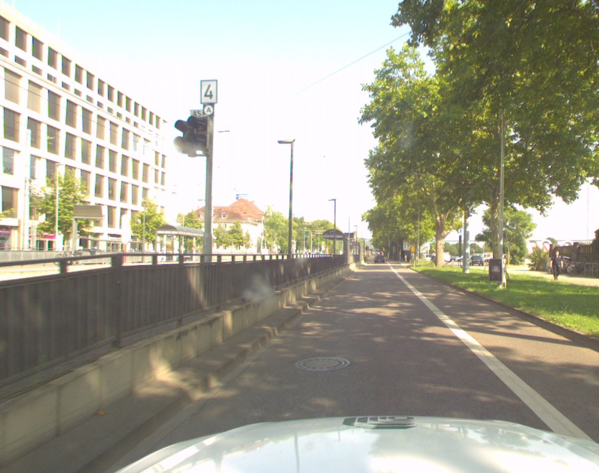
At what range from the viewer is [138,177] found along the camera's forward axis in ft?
231

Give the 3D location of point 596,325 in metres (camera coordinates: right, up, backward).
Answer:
(5.46, -1.62, -7.15)

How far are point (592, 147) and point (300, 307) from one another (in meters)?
18.4

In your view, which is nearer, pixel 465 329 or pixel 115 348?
pixel 115 348

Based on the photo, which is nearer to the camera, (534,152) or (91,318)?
(91,318)

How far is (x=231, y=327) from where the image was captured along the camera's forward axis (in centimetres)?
768

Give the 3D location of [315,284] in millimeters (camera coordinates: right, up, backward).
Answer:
(760, -1942, -17734)

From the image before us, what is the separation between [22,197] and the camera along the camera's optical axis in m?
40.9

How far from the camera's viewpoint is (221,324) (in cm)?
718

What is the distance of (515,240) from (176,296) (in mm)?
63505

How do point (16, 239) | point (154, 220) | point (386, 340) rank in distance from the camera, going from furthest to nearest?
point (154, 220), point (16, 239), point (386, 340)

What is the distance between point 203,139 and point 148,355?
3.73m

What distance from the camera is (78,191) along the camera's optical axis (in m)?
46.4

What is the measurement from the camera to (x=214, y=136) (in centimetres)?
765

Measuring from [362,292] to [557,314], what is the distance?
9.35m

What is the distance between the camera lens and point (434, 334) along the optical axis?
7.87 m

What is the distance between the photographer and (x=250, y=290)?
30.5 feet

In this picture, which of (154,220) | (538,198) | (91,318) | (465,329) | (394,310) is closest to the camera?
(91,318)

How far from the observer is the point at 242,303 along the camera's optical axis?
8.46 meters

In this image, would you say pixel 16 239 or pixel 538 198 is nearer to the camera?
pixel 538 198

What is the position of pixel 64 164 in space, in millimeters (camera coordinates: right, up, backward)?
(-25977, 7992, -55130)

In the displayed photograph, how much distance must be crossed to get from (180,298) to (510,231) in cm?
6165

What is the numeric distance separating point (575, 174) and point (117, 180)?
59440 mm
